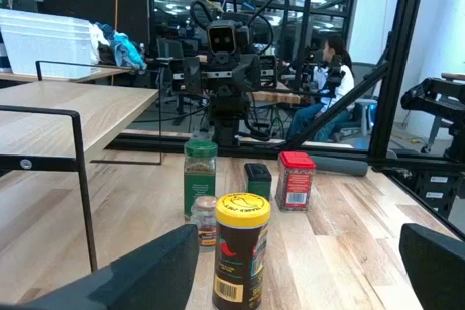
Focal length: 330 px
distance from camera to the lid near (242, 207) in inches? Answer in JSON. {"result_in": 11}
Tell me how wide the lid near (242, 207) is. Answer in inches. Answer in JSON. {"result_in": 2}
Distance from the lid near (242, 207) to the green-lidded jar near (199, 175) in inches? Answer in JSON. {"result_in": 7}
